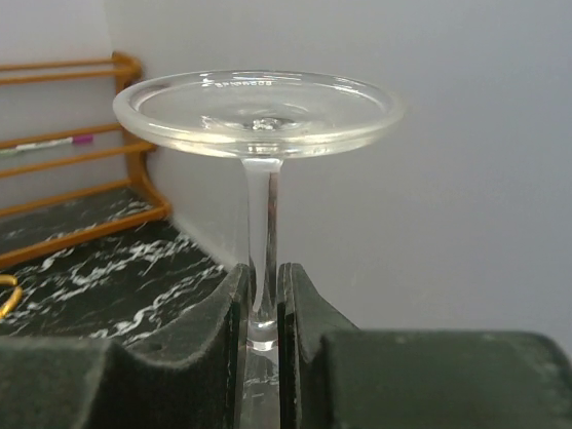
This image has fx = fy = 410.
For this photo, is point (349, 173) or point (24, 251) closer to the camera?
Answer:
point (349, 173)
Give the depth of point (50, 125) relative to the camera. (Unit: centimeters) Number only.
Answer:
80.4
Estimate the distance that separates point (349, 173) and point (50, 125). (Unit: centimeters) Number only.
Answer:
63.9
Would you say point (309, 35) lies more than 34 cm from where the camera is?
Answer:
Yes
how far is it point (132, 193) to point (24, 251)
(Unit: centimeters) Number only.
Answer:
27.1
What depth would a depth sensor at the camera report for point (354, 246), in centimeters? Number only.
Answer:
52.6
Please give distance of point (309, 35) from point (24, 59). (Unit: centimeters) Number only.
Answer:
56.6
